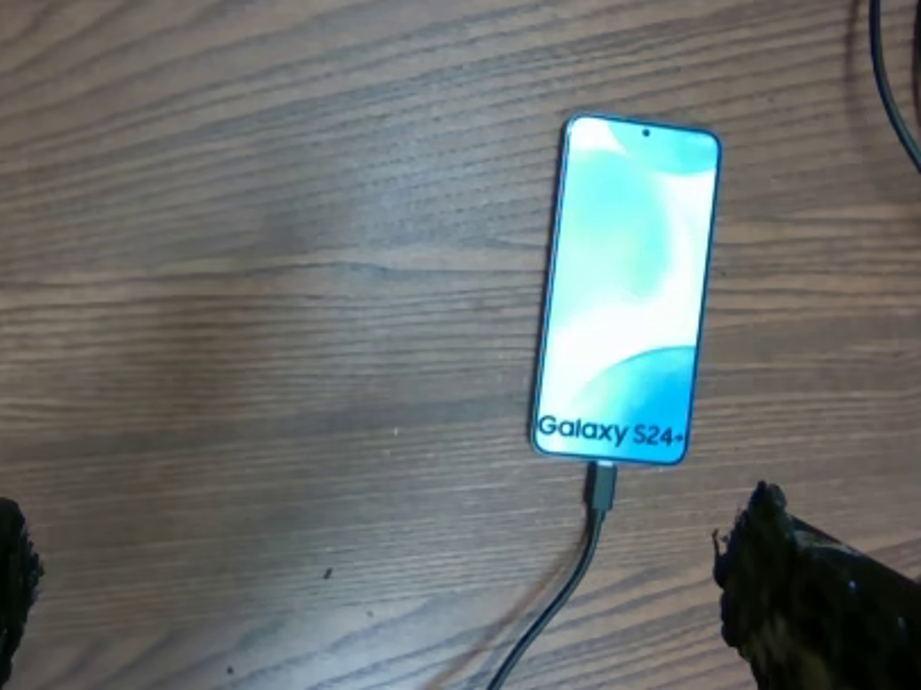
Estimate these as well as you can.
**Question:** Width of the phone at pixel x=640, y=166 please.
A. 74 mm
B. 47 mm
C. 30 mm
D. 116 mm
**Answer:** A

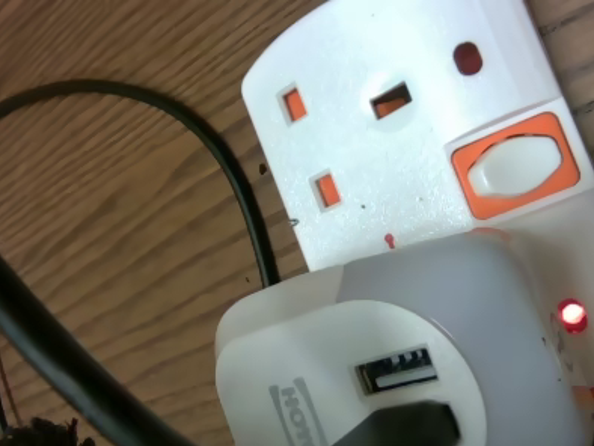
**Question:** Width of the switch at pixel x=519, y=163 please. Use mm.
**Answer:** 11 mm

